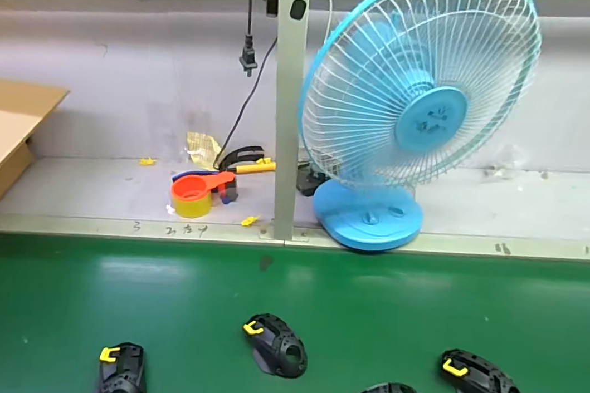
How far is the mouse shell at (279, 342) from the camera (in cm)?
59.4
